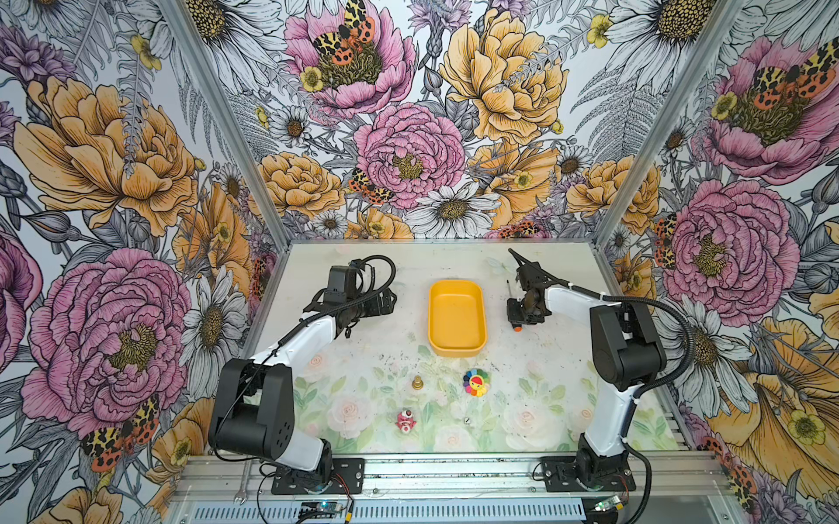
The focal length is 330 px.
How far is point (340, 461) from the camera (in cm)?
77.1
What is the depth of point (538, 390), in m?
0.89
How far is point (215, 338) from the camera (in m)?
0.88
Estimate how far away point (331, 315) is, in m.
0.64
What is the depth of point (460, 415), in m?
0.84
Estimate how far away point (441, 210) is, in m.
1.18
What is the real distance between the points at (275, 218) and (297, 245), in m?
0.13
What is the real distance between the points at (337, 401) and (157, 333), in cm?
42.5
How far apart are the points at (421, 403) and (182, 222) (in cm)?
71.8
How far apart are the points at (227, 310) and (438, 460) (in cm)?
69.7
